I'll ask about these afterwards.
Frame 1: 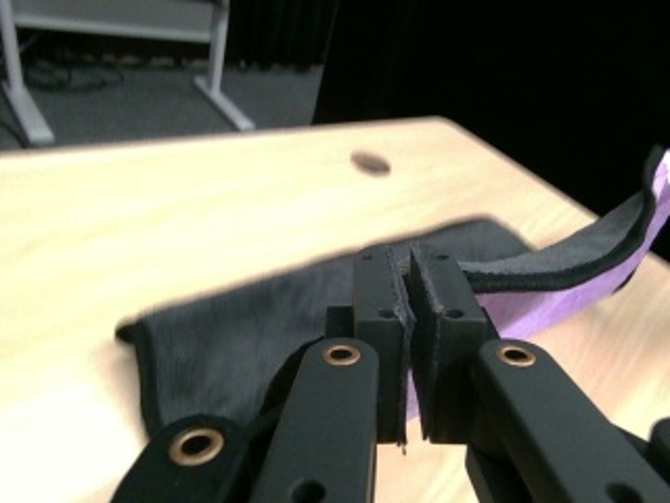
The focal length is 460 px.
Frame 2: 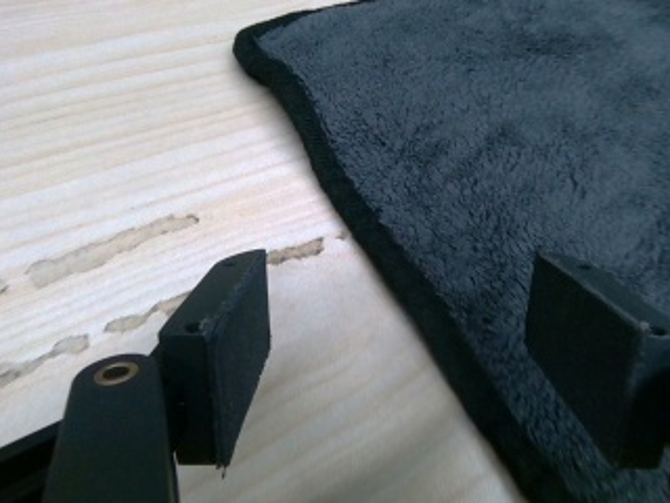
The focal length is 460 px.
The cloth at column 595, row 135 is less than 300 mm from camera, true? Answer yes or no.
Yes
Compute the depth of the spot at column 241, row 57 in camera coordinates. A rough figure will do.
Roughly 172 mm from the viewpoint.
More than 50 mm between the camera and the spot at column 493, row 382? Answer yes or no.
Yes
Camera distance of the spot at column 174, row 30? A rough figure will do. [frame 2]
I'd say 183 mm.
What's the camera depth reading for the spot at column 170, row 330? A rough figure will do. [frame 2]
I'd say 69 mm.
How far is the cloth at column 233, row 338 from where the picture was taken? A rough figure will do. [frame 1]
The cloth at column 233, row 338 sits about 279 mm away.
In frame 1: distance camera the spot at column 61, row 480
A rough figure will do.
That's 205 mm.
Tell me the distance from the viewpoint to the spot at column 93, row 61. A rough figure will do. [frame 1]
Maybe 2150 mm.
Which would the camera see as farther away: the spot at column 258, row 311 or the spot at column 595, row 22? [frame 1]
The spot at column 595, row 22 is further.
